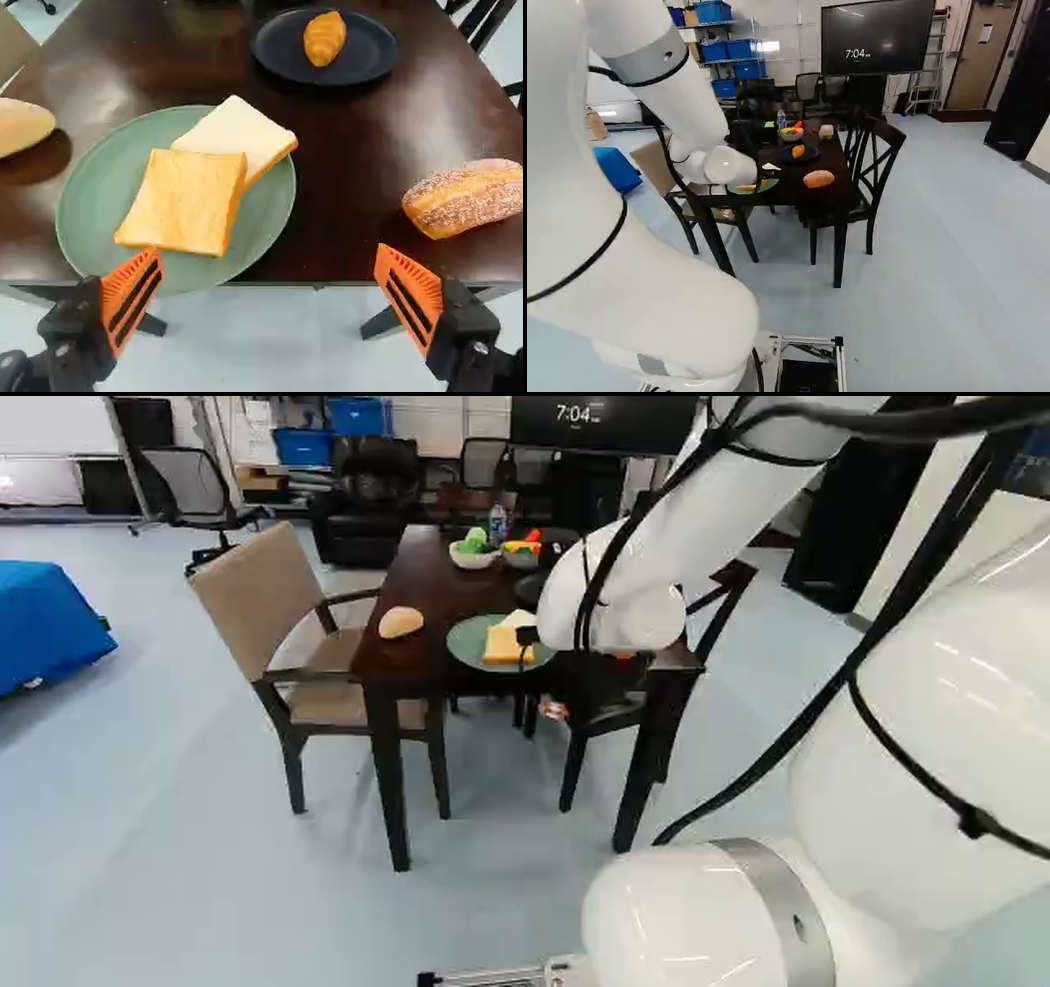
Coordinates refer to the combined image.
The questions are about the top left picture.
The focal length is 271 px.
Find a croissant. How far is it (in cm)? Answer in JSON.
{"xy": [324, 37], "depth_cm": 41.8}
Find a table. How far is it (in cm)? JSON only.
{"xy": [349, 148], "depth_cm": 34.2}
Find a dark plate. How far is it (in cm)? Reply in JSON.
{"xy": [376, 59], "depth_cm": 44.5}
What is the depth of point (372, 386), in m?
0.760
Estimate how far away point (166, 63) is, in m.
0.457
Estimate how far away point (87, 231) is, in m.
0.265
